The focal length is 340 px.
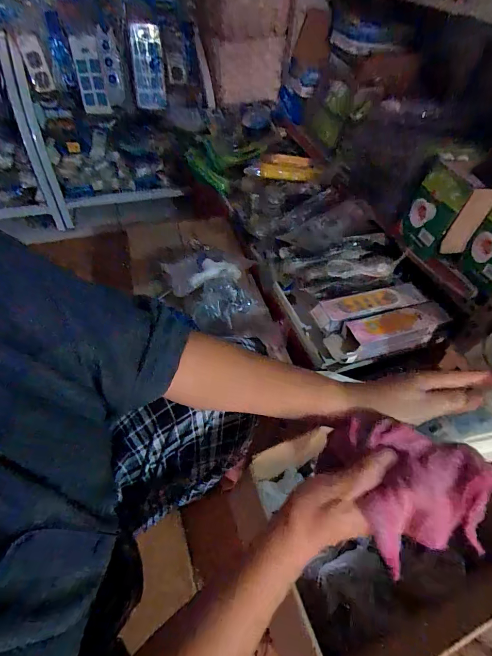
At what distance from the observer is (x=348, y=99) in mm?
893

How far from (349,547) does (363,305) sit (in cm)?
43.8

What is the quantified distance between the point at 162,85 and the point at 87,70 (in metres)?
0.226

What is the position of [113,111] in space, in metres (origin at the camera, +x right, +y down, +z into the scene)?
(-0.429, -0.701, 1.099)

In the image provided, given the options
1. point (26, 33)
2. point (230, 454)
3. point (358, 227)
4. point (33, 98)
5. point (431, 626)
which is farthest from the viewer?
point (33, 98)

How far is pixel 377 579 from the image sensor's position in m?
0.545

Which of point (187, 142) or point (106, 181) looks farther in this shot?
point (106, 181)

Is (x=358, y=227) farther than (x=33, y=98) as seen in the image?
No

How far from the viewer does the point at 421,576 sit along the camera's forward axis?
0.539 m

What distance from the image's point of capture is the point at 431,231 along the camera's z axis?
659 millimetres

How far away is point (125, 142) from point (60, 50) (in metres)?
0.292

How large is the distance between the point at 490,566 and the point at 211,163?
42.75 inches

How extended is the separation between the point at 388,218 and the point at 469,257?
169 mm

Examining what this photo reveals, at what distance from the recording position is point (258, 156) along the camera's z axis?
0.934 m

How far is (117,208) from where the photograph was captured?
4.029 ft

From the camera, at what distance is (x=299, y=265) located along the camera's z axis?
28.62 inches

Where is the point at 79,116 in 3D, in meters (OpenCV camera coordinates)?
(-0.556, -0.704, 1.130)

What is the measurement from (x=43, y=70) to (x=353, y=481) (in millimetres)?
1394

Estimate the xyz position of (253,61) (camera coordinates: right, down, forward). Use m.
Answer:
(0.022, -0.793, 1.007)

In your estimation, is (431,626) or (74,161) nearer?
(431,626)

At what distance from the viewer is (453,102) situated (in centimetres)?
63.1

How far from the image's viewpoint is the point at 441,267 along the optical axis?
668 millimetres

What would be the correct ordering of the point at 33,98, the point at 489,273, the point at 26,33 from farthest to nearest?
the point at 33,98
the point at 26,33
the point at 489,273
